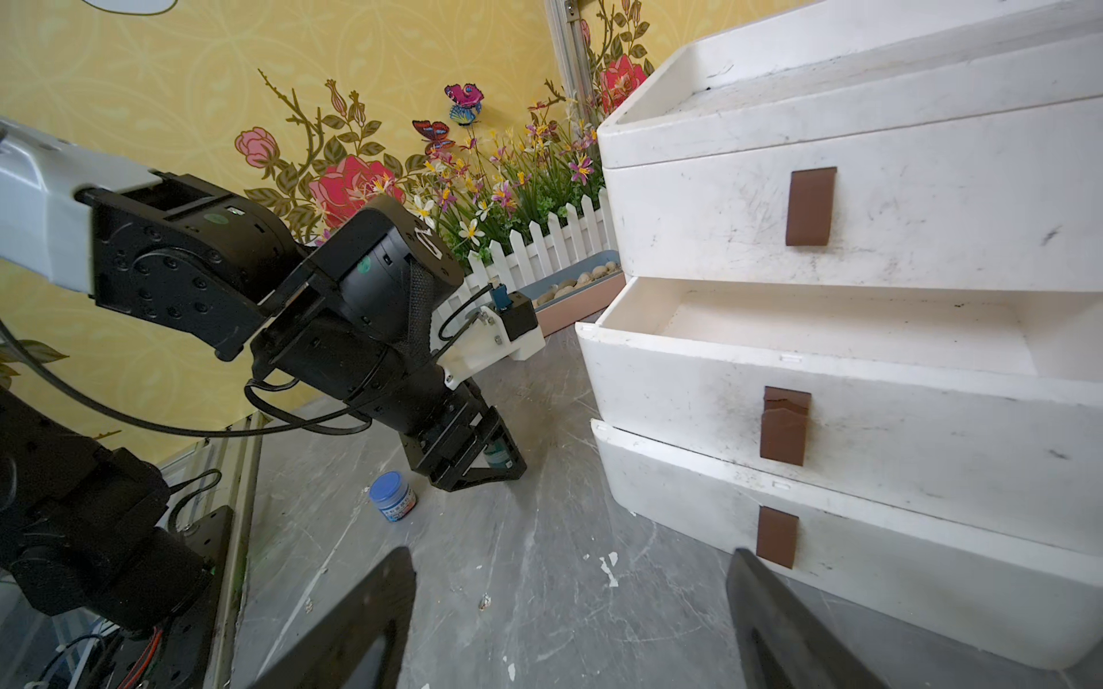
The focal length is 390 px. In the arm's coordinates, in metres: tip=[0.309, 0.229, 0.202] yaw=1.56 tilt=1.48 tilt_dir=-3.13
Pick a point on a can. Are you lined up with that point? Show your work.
Can: at (497, 457)
Going straight down, the gripper lands: below the image
Error right in the image ≈ -0.099 m
Error up in the image ≈ 0.201 m
Image right, in the arm's axes = (cos(yaw), sin(yaw)) = (cos(1.56), sin(1.56)) = (0.011, 1.000)
Image up, in the arm's axes = (-sin(yaw), cos(yaw)) = (-1.000, 0.011)
Move = error right × image right + error up × image up = -0.099 × (0.011, 1.000) + 0.201 × (-1.000, 0.011) = (-0.202, -0.097) m
Goal = tip + move = (0.309, 0.229) + (-0.202, -0.097) = (0.107, 0.132) m
Length of the move = √((-0.202)² + (-0.097)²) = 0.224 m
Lined up (within 0.02 m)? 0.224 ≥ 0.02, so no
